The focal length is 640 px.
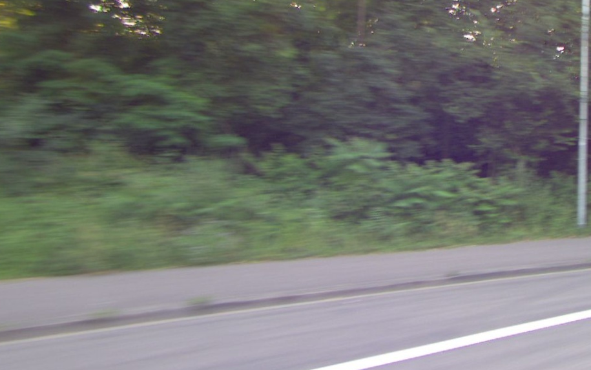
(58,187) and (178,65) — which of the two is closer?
(58,187)

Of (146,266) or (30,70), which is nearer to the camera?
(146,266)

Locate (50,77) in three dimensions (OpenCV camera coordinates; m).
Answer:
(-6.45, -2.79, 18.77)

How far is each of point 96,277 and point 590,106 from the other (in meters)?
13.6

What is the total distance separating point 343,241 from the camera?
39.2ft

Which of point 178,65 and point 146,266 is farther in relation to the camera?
point 178,65

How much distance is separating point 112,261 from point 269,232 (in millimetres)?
2903

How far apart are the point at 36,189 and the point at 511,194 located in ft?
33.7

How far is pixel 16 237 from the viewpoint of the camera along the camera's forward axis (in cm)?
1000

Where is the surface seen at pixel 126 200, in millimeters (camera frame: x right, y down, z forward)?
(-2616, 227, 10911)

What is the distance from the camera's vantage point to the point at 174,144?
1613cm

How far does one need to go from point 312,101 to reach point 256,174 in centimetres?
214

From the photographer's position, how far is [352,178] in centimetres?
1377

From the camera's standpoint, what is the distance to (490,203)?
575 inches

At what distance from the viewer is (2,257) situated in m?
9.70

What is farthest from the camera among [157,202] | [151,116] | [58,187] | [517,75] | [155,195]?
[151,116]

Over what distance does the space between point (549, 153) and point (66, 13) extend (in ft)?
47.0

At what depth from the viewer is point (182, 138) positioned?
645 inches

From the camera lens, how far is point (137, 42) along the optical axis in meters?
19.9

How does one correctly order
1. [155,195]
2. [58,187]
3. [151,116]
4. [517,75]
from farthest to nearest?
1. [151,116]
2. [517,75]
3. [155,195]
4. [58,187]

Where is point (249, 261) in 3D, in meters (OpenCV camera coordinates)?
(-0.70, 1.20, 10.79)

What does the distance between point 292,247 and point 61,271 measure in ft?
11.9

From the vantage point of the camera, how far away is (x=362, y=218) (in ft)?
45.8
